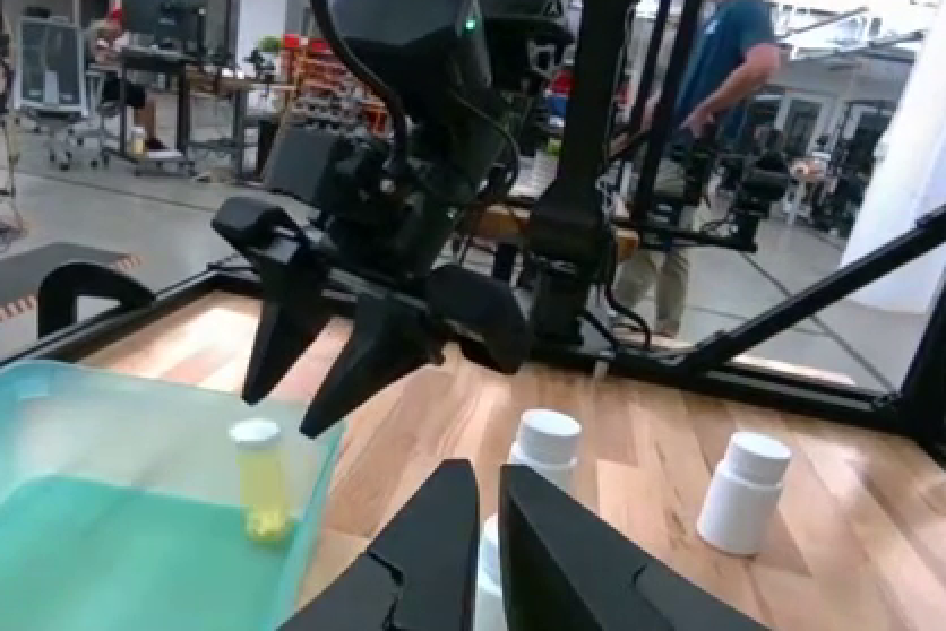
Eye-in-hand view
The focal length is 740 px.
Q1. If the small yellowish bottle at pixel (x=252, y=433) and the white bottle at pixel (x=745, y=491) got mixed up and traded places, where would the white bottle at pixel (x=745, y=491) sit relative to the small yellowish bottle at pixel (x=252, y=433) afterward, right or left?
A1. left

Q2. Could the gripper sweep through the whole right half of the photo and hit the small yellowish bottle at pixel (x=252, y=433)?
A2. no

